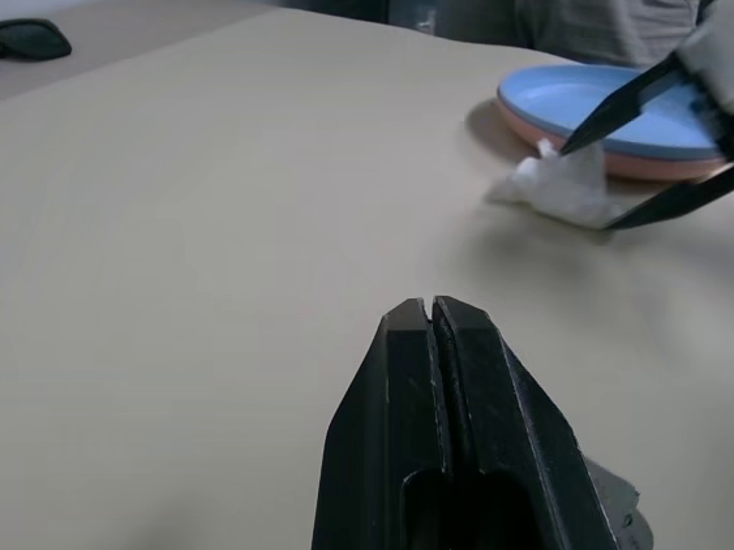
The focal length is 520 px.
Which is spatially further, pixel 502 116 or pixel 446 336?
pixel 502 116

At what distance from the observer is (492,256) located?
27.2 cm

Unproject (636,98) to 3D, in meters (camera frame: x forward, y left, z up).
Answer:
(0.264, -0.142, 0.093)

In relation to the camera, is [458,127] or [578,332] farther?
[458,127]

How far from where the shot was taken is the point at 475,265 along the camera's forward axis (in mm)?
266

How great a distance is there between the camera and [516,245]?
0.280m

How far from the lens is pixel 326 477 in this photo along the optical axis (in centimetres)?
6.2

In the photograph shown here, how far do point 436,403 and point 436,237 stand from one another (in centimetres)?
22.3

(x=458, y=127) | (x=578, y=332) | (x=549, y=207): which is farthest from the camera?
(x=458, y=127)

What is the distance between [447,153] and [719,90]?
0.169 metres

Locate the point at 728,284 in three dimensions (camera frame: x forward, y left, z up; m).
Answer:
(0.256, -0.184, -0.005)

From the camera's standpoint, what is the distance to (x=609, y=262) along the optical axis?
26.9 cm

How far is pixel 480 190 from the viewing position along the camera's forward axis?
12.74 inches

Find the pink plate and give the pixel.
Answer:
[616, 158]

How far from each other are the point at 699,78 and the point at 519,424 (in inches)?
10.04

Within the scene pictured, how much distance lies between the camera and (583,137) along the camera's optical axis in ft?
0.938

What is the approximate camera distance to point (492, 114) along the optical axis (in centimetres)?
42.7

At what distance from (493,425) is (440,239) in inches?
8.84
